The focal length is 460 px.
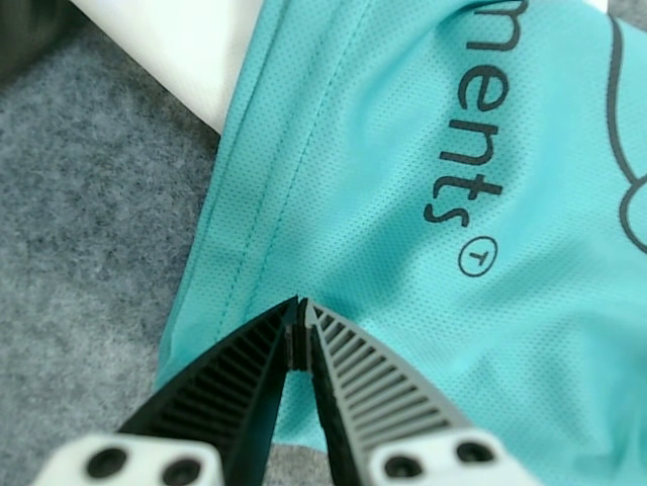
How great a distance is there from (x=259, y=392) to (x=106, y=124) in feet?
0.287

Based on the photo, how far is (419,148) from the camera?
0.128 metres

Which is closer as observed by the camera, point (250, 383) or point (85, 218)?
point (250, 383)

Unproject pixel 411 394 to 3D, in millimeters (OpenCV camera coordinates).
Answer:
(18, 29, 87)

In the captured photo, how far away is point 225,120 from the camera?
0.119 m

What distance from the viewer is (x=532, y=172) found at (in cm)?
12.6

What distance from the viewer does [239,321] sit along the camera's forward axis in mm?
127

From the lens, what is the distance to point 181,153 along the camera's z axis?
0.432 feet

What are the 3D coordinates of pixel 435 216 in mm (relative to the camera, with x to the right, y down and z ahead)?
(33, -6, 128)

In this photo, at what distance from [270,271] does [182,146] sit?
4.4 cm

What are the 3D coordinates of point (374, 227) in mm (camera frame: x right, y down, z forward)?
(17, -3, 129)

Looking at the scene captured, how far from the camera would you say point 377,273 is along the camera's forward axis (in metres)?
0.129

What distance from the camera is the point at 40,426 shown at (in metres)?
0.133

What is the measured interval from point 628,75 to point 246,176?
0.110 meters

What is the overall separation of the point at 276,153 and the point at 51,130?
6.4 centimetres

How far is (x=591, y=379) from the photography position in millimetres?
135

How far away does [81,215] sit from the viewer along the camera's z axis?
131 millimetres

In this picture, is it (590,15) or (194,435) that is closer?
(194,435)

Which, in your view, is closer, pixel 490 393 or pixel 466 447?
pixel 466 447

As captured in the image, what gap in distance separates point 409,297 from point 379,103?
2.11 inches
